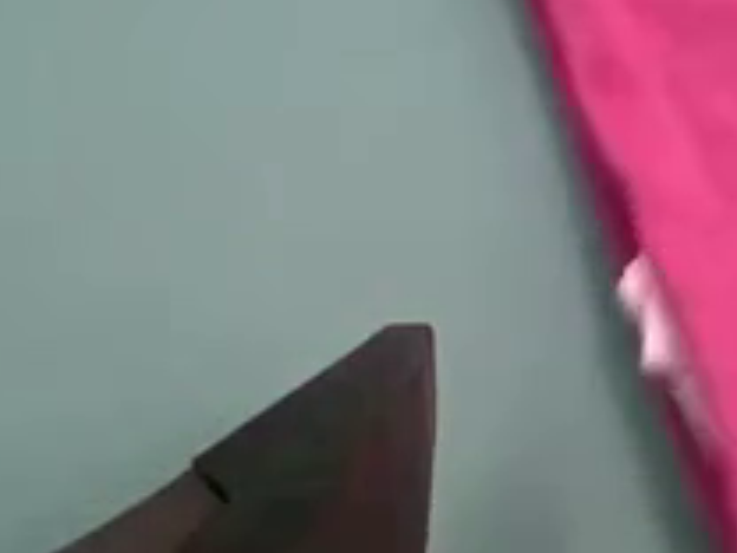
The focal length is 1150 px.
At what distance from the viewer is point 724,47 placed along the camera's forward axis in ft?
0.589

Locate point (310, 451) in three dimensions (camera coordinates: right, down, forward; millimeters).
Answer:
(-4, 12, 79)

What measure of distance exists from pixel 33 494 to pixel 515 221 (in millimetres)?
74

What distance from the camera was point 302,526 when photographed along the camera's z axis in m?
0.069

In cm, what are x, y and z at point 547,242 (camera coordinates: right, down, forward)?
(2.6, -0.5, 16.6)

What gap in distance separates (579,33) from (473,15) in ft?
0.055

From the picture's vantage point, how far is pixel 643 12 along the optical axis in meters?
0.177

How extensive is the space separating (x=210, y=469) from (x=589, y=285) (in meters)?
0.098

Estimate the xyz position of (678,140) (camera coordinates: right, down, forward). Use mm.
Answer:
(48, -21, 172)

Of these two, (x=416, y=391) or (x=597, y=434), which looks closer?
(x=416, y=391)

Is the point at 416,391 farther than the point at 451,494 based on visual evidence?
No

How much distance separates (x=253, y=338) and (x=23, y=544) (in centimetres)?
3.5

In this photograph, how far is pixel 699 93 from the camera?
17.6cm

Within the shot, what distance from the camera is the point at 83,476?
5.16 inches

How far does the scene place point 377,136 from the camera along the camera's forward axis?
0.533 ft

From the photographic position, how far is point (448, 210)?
0.533 feet

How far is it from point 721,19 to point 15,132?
0.358 feet

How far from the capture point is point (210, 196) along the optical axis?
15.0 centimetres

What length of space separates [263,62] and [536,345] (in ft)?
0.179

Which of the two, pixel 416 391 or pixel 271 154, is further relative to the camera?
pixel 271 154

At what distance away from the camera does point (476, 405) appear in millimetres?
152
